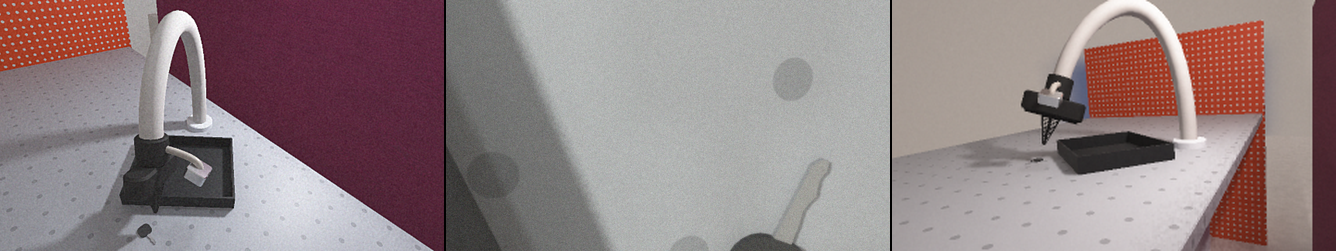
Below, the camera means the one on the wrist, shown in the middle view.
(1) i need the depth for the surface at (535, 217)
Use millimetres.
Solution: Its depth is about 155 millimetres.
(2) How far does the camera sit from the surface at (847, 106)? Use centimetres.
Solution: Roughly 16.9 centimetres.
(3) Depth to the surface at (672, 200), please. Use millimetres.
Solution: The surface at (672, 200) sits about 163 millimetres away.
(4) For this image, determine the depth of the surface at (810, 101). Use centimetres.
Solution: That's 16.5 centimetres.
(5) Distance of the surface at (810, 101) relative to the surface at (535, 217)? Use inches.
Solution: Best guess: 3.3 inches.
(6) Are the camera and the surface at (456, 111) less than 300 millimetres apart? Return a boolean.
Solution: True
